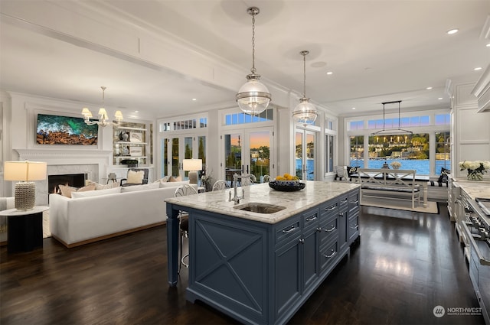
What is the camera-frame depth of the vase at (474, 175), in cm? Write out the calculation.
Opposite edges: (467, 174), (483, 174)
Actual size across the view ≈ 27.2 cm
Size in pixels = 483 − 467 = 16 px
Focal length ≈ 250 px
Depth = focal length × actual size / size in pixels = 250 × 27.2 / 16 = 425.0 cm
